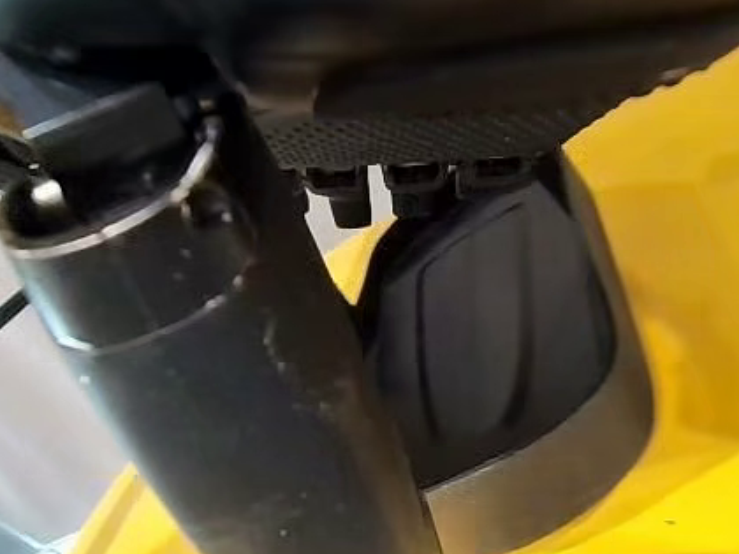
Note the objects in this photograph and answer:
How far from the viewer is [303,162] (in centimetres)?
8.2

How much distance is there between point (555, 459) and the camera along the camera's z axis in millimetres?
140

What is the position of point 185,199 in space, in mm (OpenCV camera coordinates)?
(-15, -6, 45)

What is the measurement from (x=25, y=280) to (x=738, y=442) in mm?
164

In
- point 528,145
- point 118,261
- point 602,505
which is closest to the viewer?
point 118,261

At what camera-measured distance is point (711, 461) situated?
0.140 metres

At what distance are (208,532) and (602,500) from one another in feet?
0.435

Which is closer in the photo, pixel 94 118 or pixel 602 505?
pixel 94 118

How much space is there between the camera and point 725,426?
14.6 cm

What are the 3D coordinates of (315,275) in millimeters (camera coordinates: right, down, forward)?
(-6, 0, 55)

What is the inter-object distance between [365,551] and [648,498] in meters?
0.117

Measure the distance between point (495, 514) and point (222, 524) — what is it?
0.370ft

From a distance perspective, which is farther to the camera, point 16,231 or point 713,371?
point 713,371

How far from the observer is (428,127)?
0.071 metres

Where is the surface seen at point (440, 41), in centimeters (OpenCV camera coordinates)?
(0.6, -2.0, 4.9)

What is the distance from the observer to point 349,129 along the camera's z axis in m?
0.068

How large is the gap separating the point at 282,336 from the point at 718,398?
15.4 cm

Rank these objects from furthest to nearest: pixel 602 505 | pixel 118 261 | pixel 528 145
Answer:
pixel 602 505 > pixel 528 145 > pixel 118 261

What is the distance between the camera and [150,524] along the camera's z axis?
13.91 inches

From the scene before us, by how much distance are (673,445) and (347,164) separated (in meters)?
0.131

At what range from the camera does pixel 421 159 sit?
8.5 centimetres

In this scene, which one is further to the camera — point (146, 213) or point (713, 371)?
point (713, 371)

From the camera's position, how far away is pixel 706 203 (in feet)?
0.778
